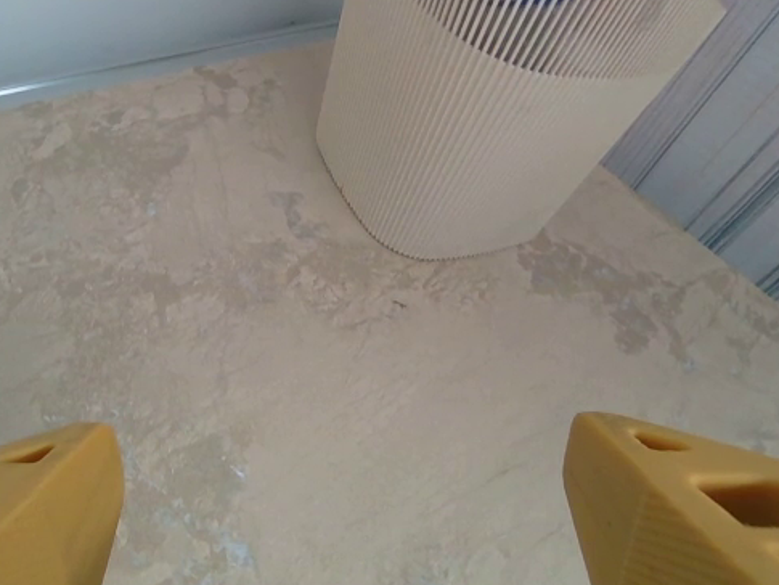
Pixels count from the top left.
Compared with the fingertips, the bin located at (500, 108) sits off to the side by 106 millimeters right.
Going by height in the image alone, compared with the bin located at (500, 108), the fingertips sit lower.
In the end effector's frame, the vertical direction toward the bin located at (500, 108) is down.
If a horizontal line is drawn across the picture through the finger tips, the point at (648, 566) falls below it.
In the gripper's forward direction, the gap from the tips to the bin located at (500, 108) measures 328 millimeters.
